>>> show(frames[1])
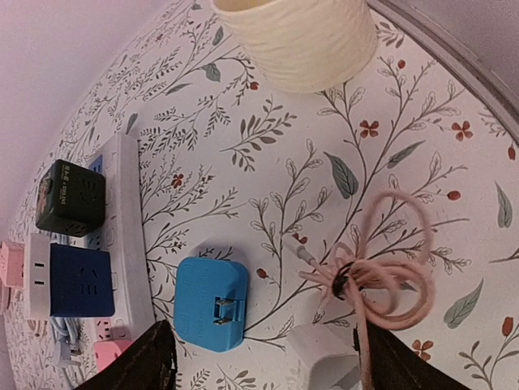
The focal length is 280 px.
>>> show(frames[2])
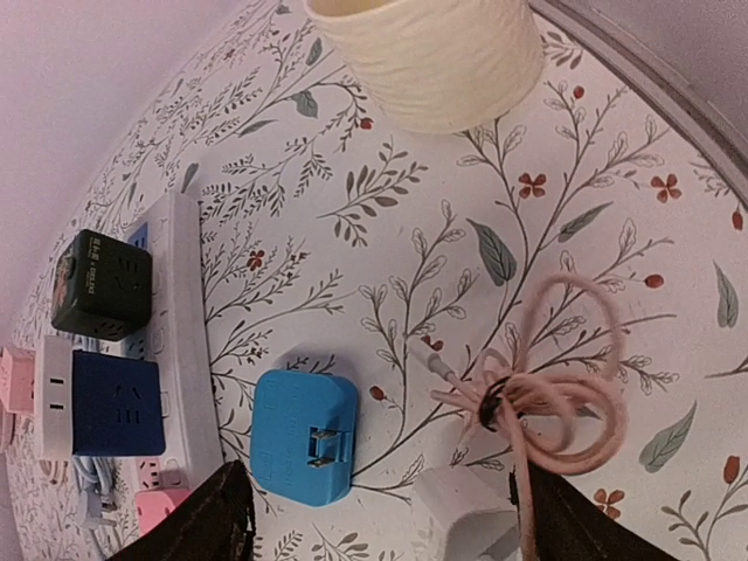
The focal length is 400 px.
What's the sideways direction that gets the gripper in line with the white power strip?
Left.
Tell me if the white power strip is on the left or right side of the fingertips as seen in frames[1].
Left.
